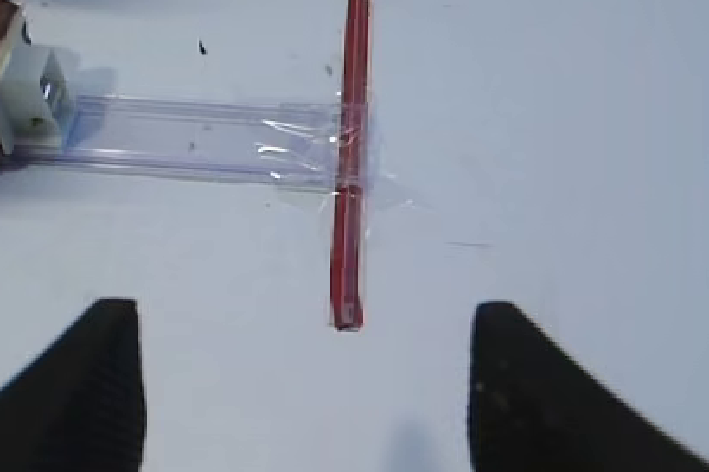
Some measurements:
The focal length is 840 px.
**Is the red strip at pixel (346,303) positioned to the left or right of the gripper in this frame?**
right

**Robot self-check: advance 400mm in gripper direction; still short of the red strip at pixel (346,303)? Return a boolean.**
false

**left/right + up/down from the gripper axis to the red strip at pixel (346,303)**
right 16mm, then down 97mm

